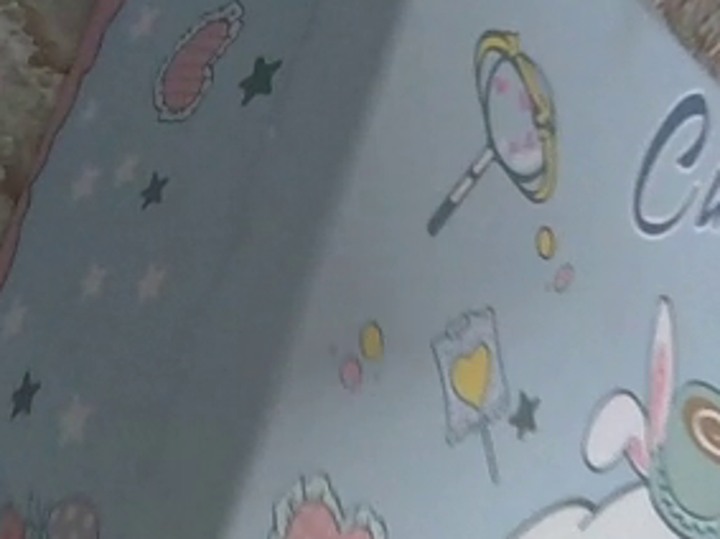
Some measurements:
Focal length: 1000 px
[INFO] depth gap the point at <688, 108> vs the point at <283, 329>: 4 cm
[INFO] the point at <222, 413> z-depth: 10 cm
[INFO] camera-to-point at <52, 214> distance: 15 cm
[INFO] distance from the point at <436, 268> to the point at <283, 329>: 2 cm
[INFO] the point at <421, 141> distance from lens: 11 cm
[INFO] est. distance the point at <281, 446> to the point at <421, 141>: 4 cm
